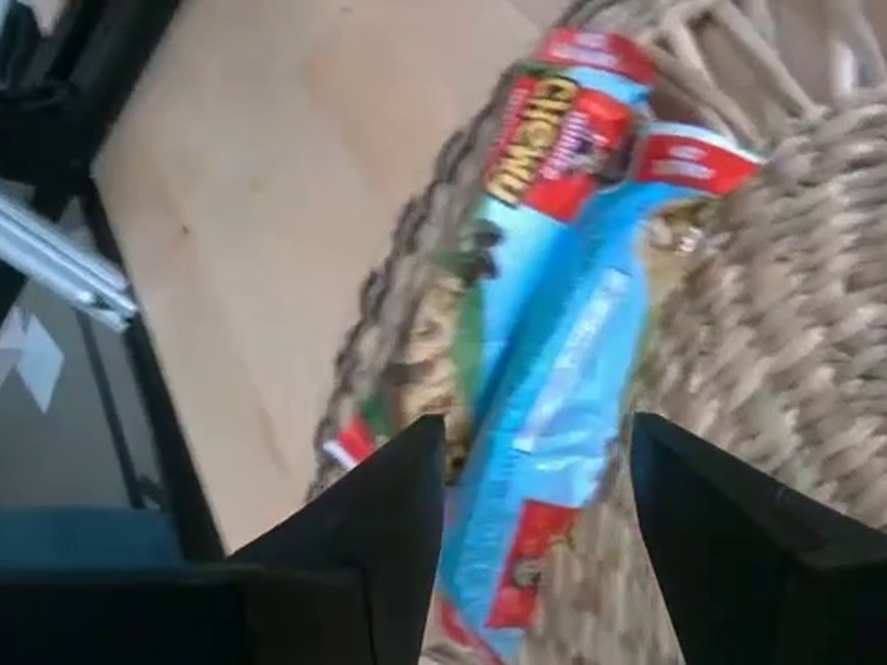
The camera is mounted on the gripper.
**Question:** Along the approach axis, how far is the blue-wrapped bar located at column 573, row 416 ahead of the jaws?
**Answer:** Something like 24 mm.

